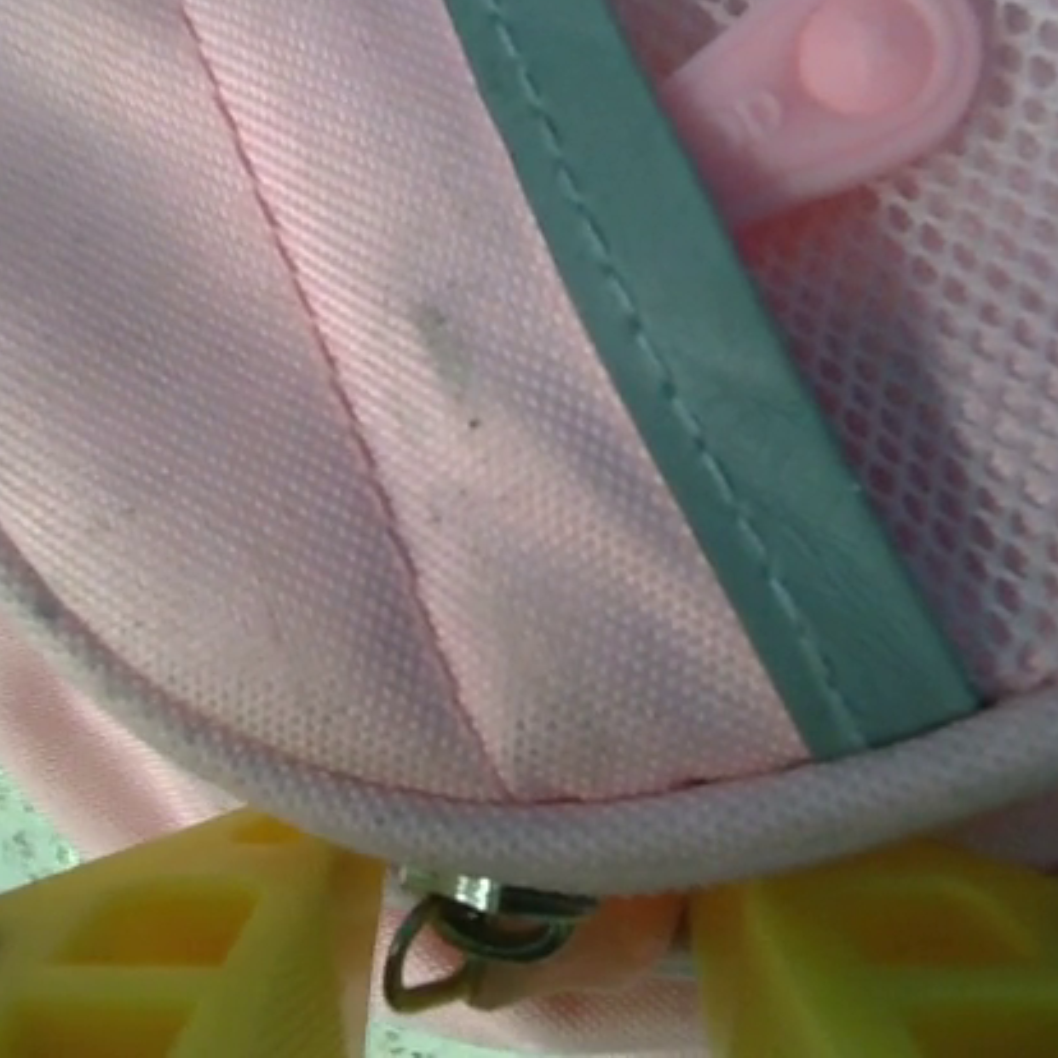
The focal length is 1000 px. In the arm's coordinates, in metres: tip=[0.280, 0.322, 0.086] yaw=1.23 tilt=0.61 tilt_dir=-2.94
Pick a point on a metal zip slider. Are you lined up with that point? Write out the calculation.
Metal zip slider: at (476, 931)
Spot straight below the gripper: (532, 826)
Error right in the image ≈ 0.001 m
Error up in the image ≈ -0.004 m
Image right, in the arm's axes = (cos(yaw), sin(yaw)) = (cos(1.23), sin(1.23)) = (0.334, 0.942)
Image up, in the arm's axes = (-sin(yaw), cos(yaw)) = (-0.942, 0.334)
Move = error right × image right + error up × image up = 0.001 × (0.334, 0.942) + (-0.004) × (-0.942, 0.334) = (0.004, 0.000) m
Goal = tip + move = (0.280, 0.322) + (0.004, 0.000) = (0.284, 0.322) m
Length of the move = √(0.004² + 0.000²) = 0.004 m
Lined up (within 0.02 m)? 0.004 < 0.02, so yes
